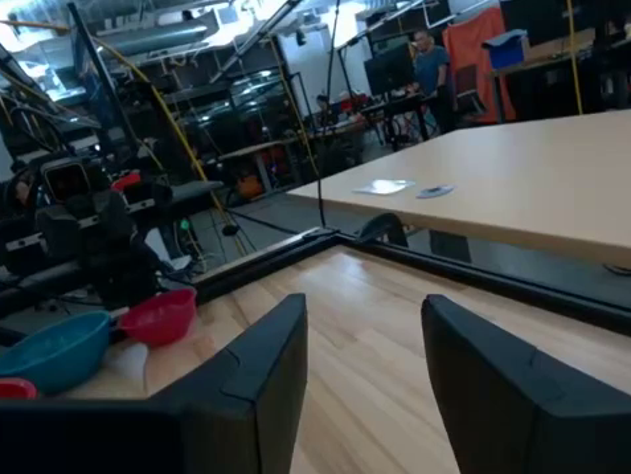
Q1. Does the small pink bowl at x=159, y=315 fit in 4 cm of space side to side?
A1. no

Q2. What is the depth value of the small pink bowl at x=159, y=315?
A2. Roughly 66 cm.

